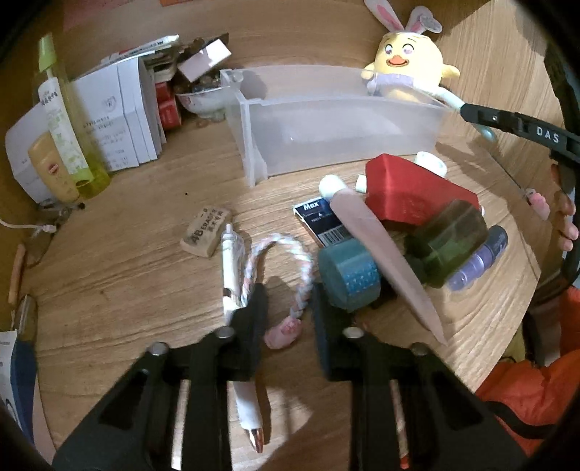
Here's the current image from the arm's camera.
I need the actual distance from the Max staple box at [321, 221] to the white pen at [230, 268], not the on-screen one.
1. 0.05 metres
2. 0.07 metres
3. 0.11 metres
2.
How far does the teal tape roll at [349, 272] lie from the point of view of this shot?
1. 0.05 metres
2. 0.20 metres
3. 0.10 metres
3.
Can you measure the red box at [413, 188] to the eraser at [205, 230]?
1. 0.07 metres
2. 0.16 metres
2.
the depth at the red box at [413, 188]?
1. 0.07 metres
2. 0.32 metres
3. 0.15 metres
4. 0.69 metres
3.
At what distance from the camera does the Max staple box at [321, 221] appear?
1. 0.16 metres
2. 0.25 metres
1.
Identify the one closer to the camera: the pink tube at [381, 249] or the white pen at [230, 268].
1. the pink tube
2. the white pen
1.
How far are the pink charm at [282, 334] and point [236, 305] from each other? I need it in m. A rough figure will do.
0.03 metres
Does the bowl at [203, 97] lie farther from the camera than the eraser at [205, 230]?
1. No
2. Yes
2.
